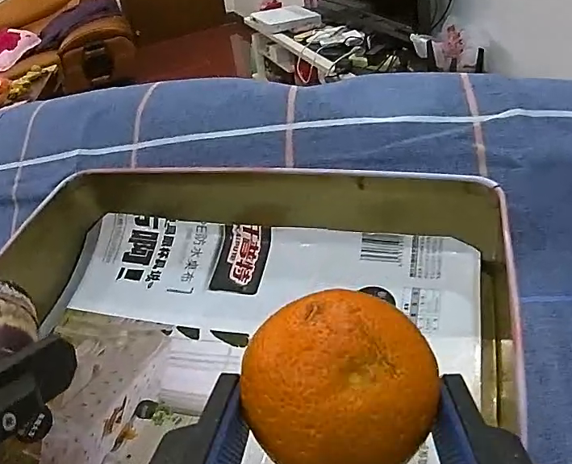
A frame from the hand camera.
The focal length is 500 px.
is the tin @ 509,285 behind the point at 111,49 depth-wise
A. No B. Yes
A
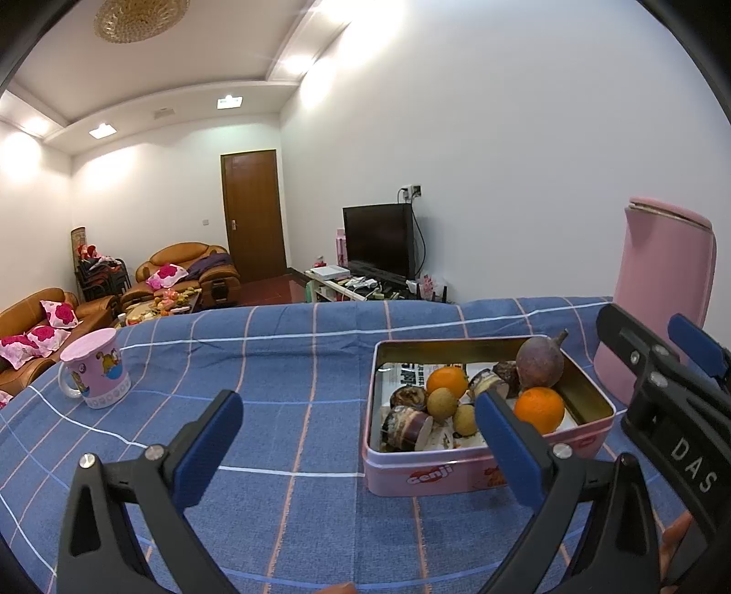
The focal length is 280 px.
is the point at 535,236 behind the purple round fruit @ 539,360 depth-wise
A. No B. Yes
B
